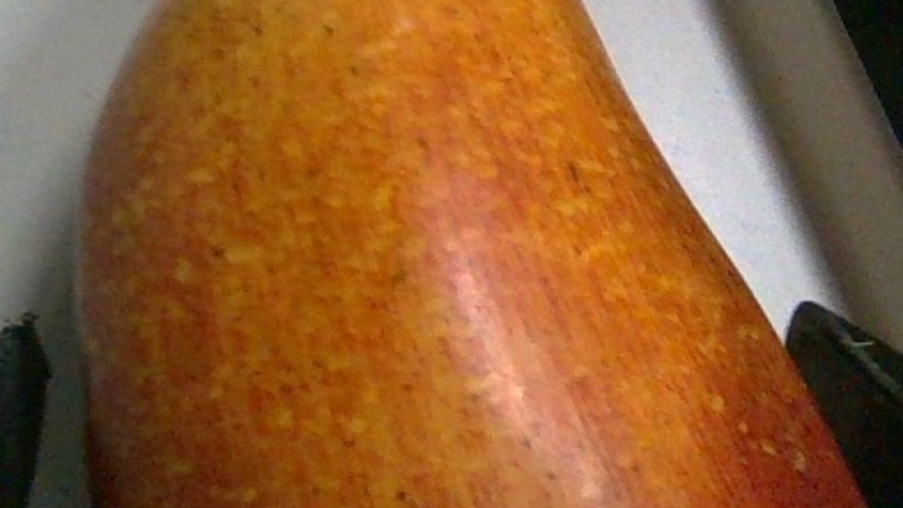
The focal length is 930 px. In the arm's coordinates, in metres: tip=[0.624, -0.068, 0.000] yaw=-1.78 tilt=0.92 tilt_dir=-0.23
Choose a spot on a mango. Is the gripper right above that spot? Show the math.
Mango: pixel (467, 341)
Spot straight below the gripper: (407, 361)
Offset right in the picture ≈ 0.001 m
Offset up in the picture ≈ -0.005 m, ignoring height (the point only appears above the landing spot because of the viewpoint)
Picture right, in the arm's axes = (cos(yaw), sin(yaw)) = (cos(-1.78), sin(-1.78)) = (-0.208, -0.978)
Picture up, in the arm's axes = (-sin(yaw), cos(yaw)) = (0.978, -0.208)
Move = offset right * picture right + offset up * picture up = 0.001 * (-0.208, -0.978) + (-0.005) * (0.978, -0.208) = (-0.005, 0.000) m
Target = tip + move = (0.624, -0.068) + (-0.005, 0.000) = (0.619, -0.068) m
Distance to move = sqrt((-0.005)^2 + 0.000^2) = 0.005 m
Lined up (within 0.02 m)? 0.005 < 0.02, so yes
